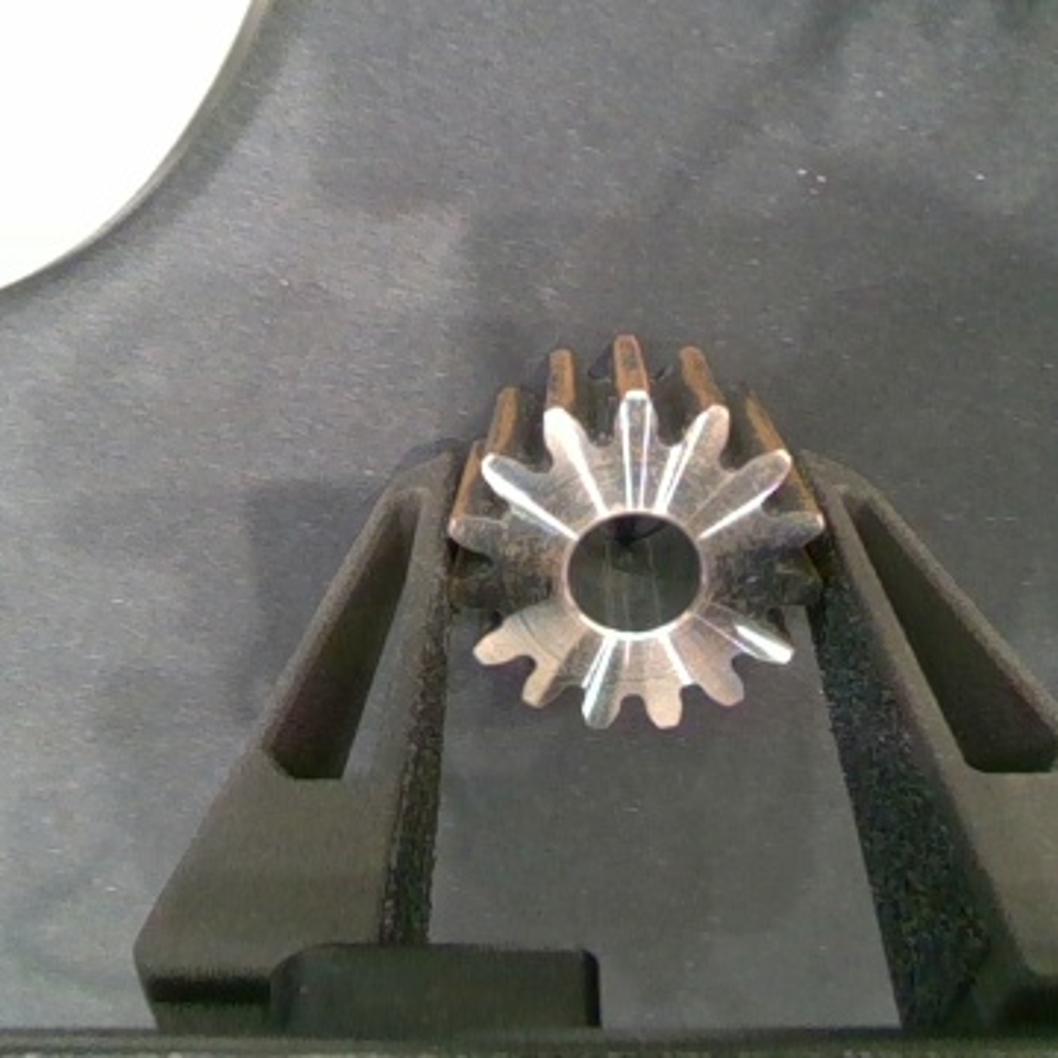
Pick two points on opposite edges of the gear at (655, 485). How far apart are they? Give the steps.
Actual size ~ 4.3 cm
Edges: (582, 698), (701, 356)
Apparent size = sqrt((701 - 582)**2 + (698 - 356)**2) = 362 px
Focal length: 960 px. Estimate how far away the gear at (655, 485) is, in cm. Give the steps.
Distance = focal length * actual size / apparent size = 960 * 4.3 / 362 = 11.4 cm
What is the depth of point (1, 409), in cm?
13.1
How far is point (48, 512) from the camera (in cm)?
13.7
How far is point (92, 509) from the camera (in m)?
0.137
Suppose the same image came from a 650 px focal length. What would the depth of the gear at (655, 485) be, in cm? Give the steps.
Distance = focal length * actual size / apparent size = 650 * 4.3 / 362 = 7.7 cm
